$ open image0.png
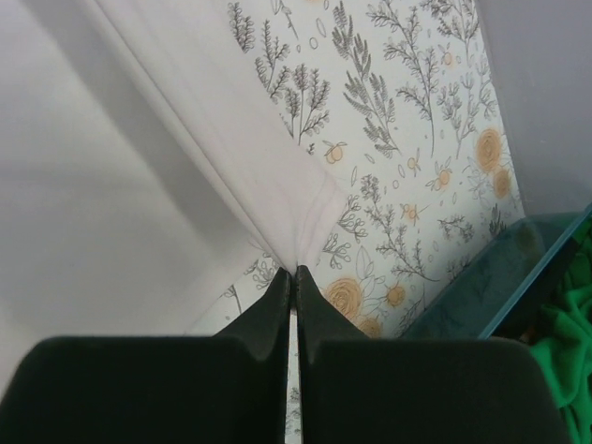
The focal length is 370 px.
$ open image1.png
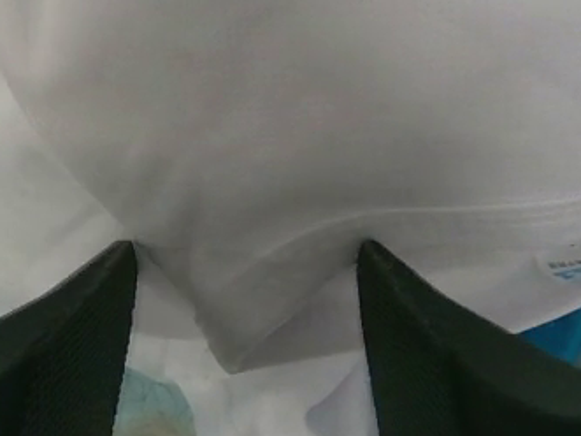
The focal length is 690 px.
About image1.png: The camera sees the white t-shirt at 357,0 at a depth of 11.4 cm.
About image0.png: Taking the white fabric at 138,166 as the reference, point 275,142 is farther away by 2.9 cm.
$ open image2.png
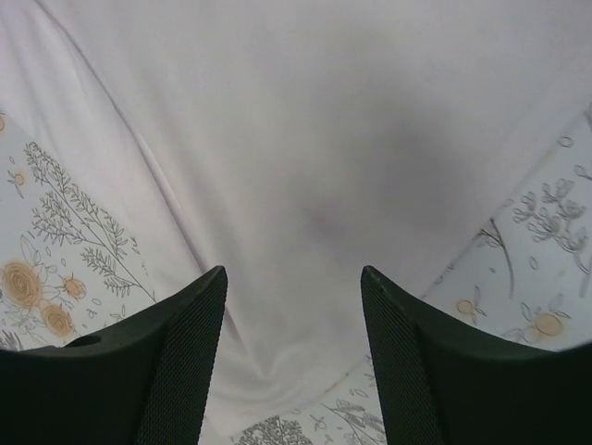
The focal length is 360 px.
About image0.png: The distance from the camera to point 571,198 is 37.4 cm.
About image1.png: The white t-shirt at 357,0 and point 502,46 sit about 2.6 cm from each other.
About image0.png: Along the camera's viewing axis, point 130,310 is 19.1 cm out.
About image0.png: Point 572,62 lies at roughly 30.7 cm from the camera.
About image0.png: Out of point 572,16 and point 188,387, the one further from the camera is point 572,16.
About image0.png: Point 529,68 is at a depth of 33.3 cm.
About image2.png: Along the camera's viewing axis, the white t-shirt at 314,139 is 20.4 cm out.
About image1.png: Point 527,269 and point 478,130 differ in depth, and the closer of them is point 478,130.
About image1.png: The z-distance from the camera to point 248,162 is 13.2 cm.
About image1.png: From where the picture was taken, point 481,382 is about 7.8 cm away.
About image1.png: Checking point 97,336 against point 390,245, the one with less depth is point 97,336.
